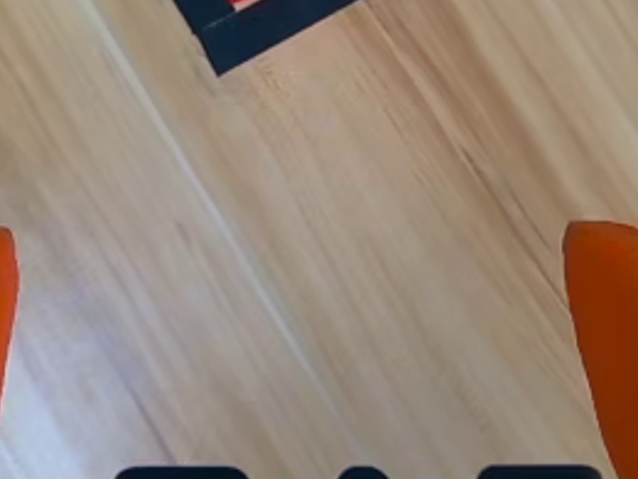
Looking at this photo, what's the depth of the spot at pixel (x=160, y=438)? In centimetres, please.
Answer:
35.5 centimetres.
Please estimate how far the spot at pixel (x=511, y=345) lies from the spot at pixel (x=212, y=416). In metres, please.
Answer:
0.117 metres.
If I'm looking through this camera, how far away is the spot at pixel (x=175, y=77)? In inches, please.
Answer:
14.8 inches.
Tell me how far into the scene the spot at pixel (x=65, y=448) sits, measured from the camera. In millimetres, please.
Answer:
351 millimetres.
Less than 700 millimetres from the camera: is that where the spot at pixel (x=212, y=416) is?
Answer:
Yes.
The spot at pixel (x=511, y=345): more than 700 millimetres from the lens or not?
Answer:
No.
